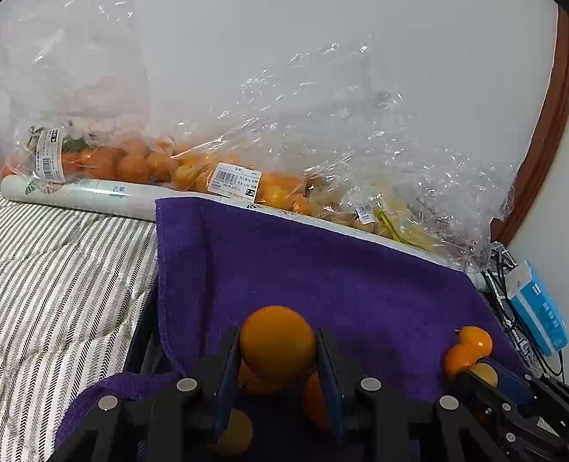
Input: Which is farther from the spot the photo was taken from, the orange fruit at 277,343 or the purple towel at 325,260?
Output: purple towel
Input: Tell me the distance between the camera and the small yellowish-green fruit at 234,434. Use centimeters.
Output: 9.1
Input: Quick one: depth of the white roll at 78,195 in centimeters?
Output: 19.9
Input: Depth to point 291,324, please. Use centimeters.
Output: 10.1
